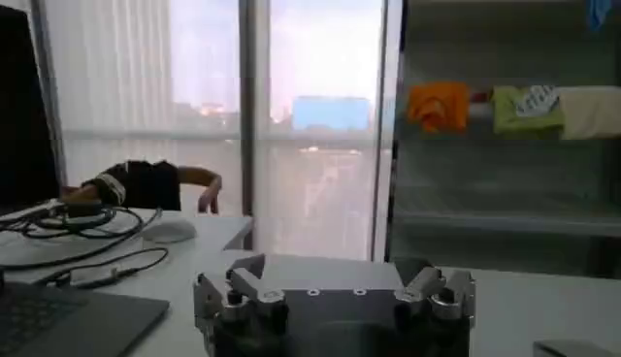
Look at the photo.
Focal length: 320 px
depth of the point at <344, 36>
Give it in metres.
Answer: Maybe 1.564 metres.
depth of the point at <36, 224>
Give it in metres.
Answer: Maybe 0.627 metres.
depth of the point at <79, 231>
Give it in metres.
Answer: Maybe 0.620 metres.
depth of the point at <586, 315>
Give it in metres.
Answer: Maybe 0.422 metres.
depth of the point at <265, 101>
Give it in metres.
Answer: Maybe 1.704 metres.
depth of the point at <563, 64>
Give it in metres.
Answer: Maybe 1.297 metres.
